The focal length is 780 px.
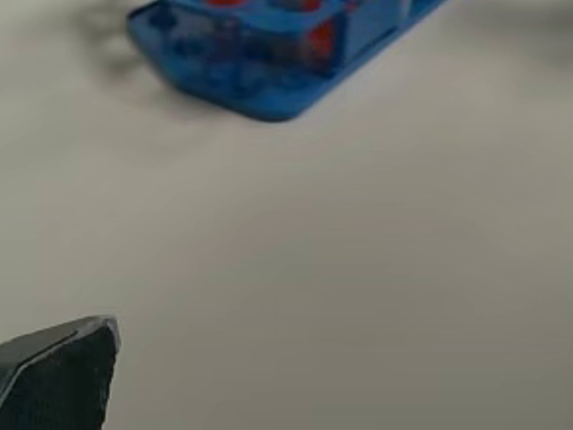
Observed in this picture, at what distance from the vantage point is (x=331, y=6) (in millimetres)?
363

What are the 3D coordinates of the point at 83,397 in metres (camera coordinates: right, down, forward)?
(-0.024, 0.021, 0.089)

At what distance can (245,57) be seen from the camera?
0.391 m

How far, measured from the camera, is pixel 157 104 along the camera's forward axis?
36.8 centimetres

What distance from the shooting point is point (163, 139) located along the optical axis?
0.342 m

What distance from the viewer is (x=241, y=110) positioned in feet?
1.189

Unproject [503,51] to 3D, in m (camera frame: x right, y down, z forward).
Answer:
(0.122, -0.091, 0.436)

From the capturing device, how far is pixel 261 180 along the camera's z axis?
320 millimetres

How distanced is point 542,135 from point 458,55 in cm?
8.8

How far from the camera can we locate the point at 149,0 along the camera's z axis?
46.5cm

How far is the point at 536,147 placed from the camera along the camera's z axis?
1.159 ft

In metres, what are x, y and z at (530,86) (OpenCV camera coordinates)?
(0.128, -0.066, 0.404)

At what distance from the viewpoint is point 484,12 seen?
0.481 metres
